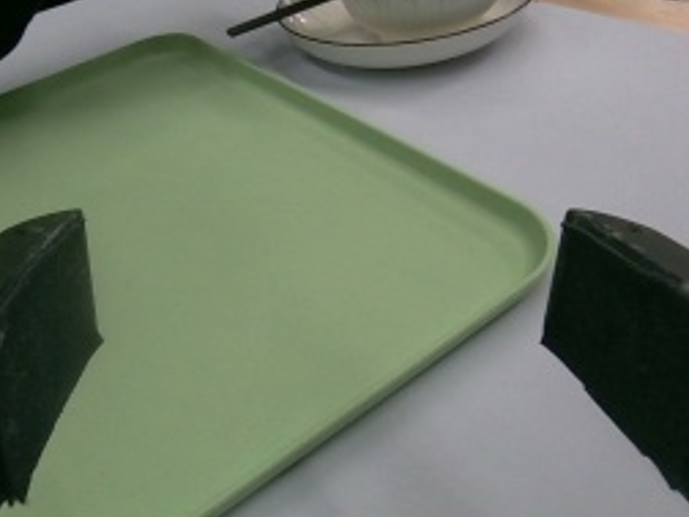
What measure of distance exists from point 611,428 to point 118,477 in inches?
6.36

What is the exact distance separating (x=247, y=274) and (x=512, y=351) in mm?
116

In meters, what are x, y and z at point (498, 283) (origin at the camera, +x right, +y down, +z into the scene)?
(0.061, 0.010, 0.246)

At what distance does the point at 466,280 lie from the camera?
0.815ft

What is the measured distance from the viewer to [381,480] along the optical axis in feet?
0.619

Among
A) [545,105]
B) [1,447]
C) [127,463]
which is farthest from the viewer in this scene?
[545,105]

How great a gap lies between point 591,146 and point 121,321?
9.68 inches

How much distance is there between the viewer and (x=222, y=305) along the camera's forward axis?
9.92 inches

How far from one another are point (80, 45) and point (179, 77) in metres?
0.153

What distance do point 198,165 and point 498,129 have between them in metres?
0.170

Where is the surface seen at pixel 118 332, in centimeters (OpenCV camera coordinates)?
(-9.7, 3.2, 24.6)

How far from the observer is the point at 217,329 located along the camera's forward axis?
0.242 metres

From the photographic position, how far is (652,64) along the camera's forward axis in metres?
0.372

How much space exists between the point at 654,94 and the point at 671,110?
2.0cm

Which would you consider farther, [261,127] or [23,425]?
[261,127]

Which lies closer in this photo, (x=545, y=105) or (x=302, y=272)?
(x=302, y=272)

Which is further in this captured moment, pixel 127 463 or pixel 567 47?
pixel 567 47

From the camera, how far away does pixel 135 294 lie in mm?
263

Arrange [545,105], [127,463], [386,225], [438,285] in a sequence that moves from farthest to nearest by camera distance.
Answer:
[545,105]
[386,225]
[438,285]
[127,463]

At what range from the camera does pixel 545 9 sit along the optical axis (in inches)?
17.94

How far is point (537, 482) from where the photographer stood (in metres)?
0.182

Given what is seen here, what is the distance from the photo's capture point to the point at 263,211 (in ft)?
0.982

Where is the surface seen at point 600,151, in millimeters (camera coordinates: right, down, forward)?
(126, -53, 309)
